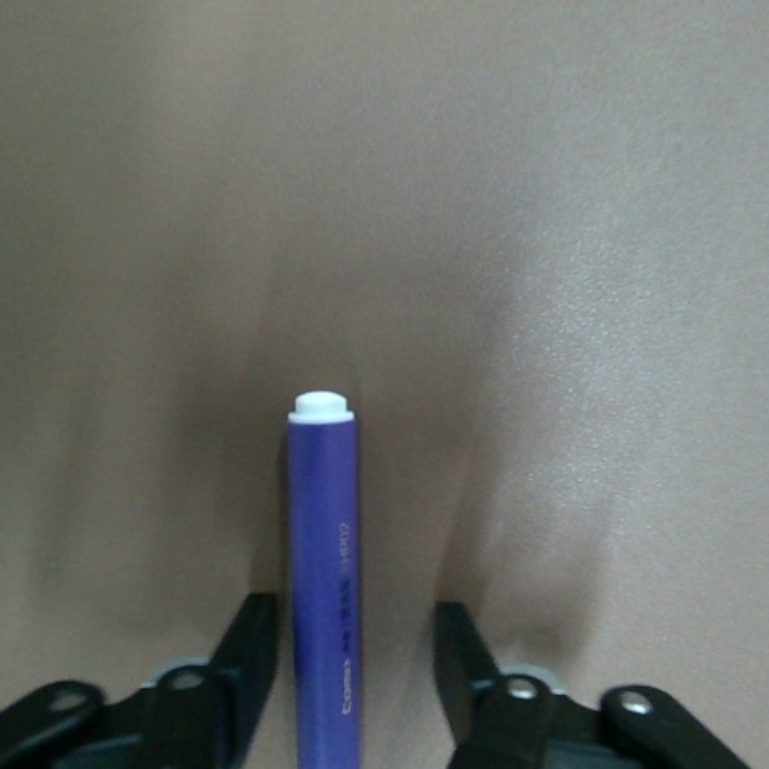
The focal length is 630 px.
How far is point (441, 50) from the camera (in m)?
0.142
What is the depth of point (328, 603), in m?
0.141
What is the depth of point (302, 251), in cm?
14.7
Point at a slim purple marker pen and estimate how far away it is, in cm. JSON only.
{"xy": [322, 427], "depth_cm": 14.0}
